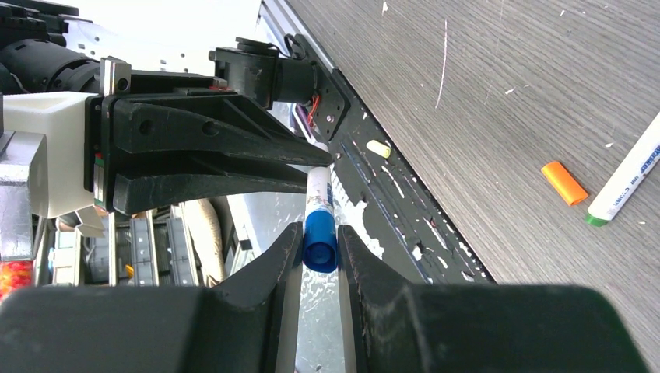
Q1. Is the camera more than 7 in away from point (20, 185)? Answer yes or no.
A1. No.

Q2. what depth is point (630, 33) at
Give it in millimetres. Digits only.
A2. 195

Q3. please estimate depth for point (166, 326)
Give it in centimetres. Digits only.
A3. 3.1

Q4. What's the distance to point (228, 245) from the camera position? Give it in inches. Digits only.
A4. 43.0

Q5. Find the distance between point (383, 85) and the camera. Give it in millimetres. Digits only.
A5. 384

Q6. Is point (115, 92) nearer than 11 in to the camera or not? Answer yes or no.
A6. Yes.

